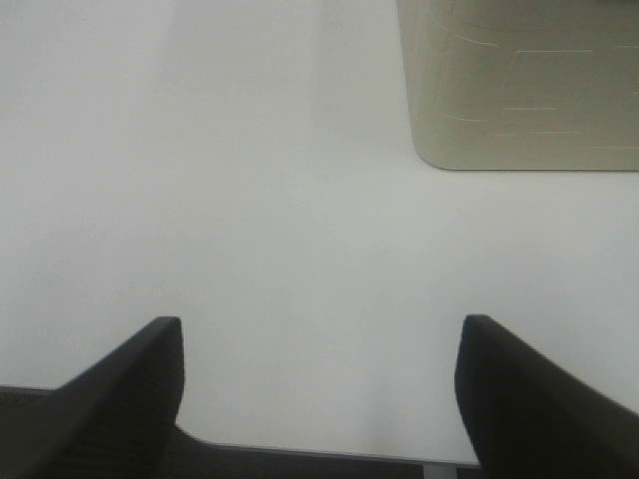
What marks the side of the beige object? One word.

Lines

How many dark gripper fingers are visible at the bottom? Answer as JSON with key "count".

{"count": 2}

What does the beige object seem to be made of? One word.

Plastic

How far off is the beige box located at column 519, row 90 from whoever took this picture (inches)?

13 in

